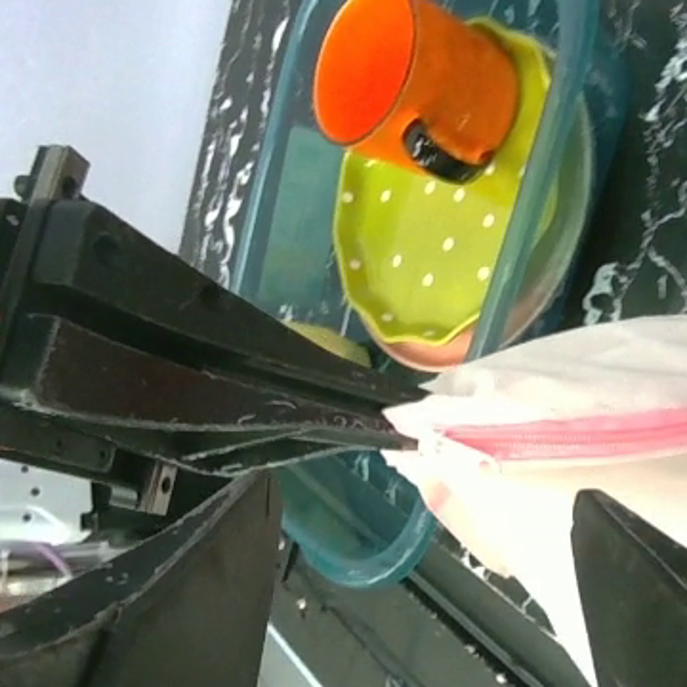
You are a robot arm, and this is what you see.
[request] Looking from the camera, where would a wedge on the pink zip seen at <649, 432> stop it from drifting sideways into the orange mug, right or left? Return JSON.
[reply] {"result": "left"}
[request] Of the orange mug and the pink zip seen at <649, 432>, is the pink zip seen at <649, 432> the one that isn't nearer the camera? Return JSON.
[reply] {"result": "no"}
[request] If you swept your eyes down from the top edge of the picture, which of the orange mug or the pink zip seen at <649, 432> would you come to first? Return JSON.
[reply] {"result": "the orange mug"}
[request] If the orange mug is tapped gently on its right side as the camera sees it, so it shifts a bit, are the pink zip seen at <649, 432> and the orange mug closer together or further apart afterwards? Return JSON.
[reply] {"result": "further apart"}
